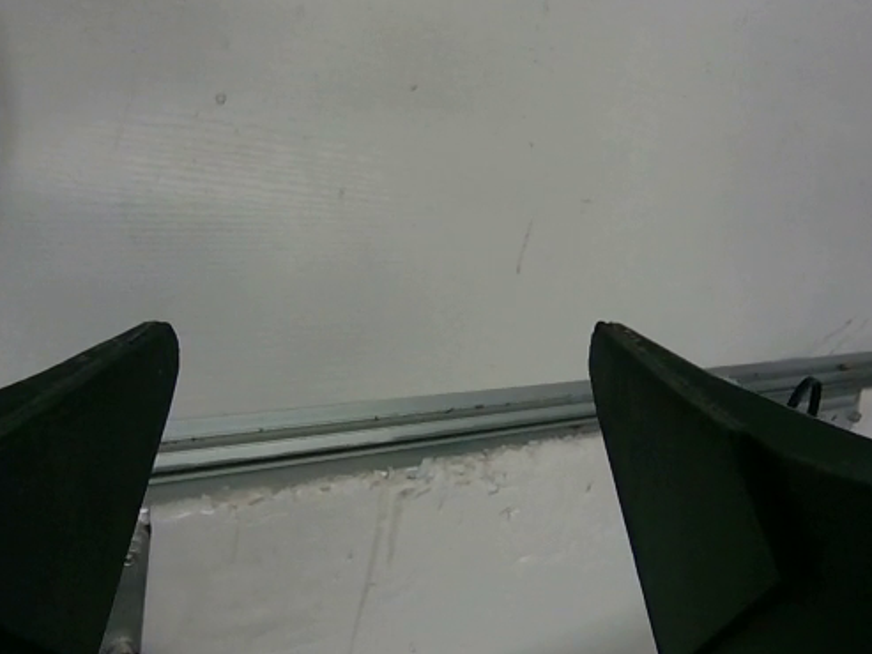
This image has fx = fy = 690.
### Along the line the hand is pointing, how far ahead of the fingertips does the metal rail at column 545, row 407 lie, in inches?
about 4.6in

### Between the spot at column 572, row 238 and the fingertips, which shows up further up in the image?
the spot at column 572, row 238

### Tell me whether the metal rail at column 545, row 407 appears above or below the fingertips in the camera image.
below

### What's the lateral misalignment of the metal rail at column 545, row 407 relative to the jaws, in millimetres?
91mm to the right

